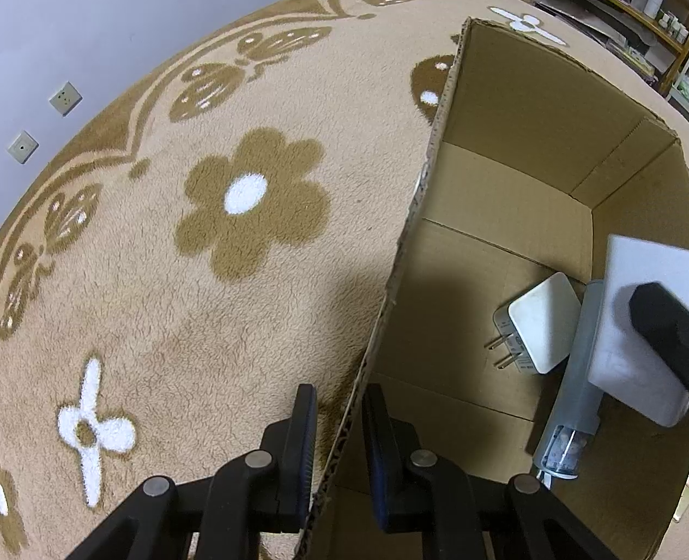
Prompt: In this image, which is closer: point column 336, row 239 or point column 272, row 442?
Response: point column 272, row 442

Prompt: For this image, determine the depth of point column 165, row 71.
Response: 318 millimetres

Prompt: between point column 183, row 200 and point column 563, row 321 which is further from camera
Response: point column 183, row 200

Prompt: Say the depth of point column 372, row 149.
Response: 229 millimetres

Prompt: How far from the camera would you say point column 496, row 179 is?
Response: 214 millimetres

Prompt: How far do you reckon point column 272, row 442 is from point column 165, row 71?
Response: 436 millimetres

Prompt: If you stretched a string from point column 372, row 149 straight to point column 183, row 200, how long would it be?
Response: 143 millimetres

